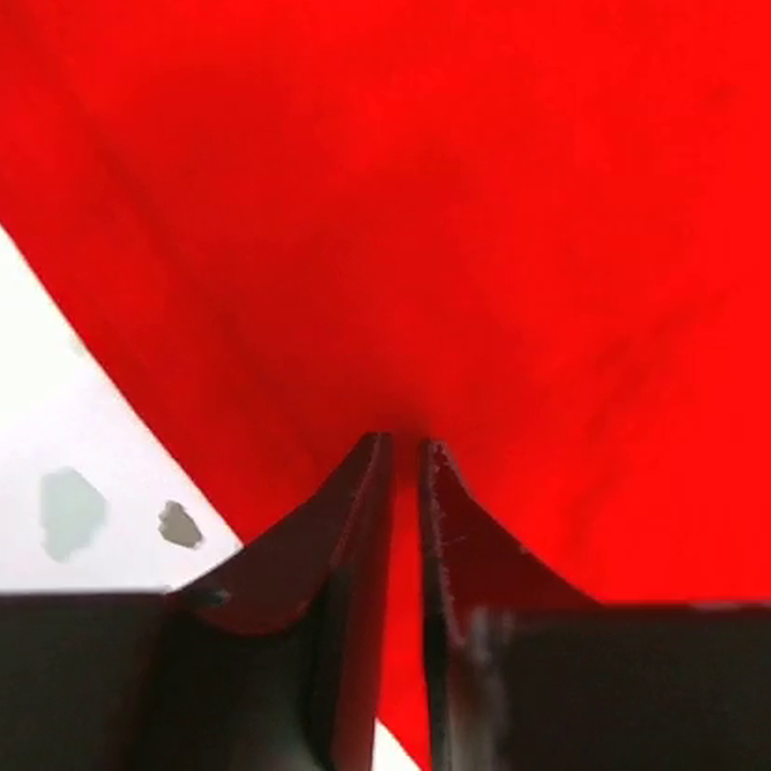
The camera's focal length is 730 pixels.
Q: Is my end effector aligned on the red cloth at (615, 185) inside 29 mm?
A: no
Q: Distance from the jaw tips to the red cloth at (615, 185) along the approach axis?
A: 32 mm
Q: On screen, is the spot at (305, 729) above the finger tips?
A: no
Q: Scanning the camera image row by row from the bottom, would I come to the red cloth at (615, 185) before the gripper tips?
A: no
